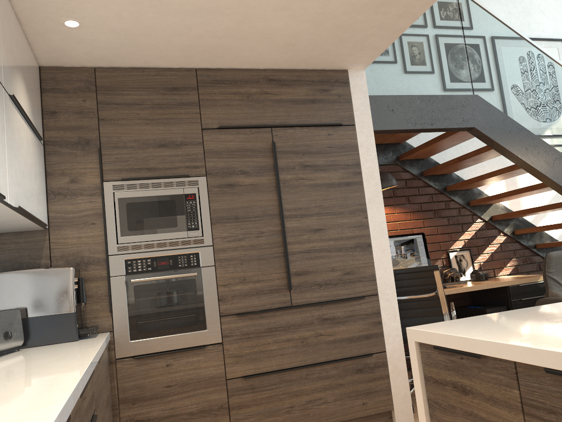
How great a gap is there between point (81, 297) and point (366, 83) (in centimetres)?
229

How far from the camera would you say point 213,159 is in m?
3.02

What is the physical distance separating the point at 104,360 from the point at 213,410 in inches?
30.2

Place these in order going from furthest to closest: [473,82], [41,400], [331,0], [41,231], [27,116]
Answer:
[473,82]
[41,231]
[331,0]
[27,116]
[41,400]

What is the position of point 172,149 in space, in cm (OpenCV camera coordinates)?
(-66, -37, 295)

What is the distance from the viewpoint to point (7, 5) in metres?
2.13

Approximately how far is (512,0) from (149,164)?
16.3 feet

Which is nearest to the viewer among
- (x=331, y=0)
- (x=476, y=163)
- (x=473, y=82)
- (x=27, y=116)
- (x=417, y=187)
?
(x=27, y=116)

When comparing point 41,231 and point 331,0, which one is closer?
point 331,0

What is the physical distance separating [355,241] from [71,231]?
1.73 m

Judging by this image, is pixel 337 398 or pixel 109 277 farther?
pixel 337 398

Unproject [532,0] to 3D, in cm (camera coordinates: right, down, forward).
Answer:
(298, -249, 577)

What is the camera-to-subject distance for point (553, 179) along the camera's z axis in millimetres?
3938

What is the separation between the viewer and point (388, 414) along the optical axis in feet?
10.3

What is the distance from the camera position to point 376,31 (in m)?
2.85

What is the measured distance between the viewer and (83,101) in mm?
2849

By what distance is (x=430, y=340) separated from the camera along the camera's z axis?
147 cm

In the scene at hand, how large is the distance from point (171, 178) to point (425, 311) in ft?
6.70

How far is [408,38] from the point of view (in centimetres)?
380

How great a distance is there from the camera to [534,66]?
4.12 metres

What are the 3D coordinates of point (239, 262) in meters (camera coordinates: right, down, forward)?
(-0.26, 0.32, 2.97)

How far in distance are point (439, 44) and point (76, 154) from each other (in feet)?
9.36

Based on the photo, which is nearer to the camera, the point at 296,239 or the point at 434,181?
the point at 296,239
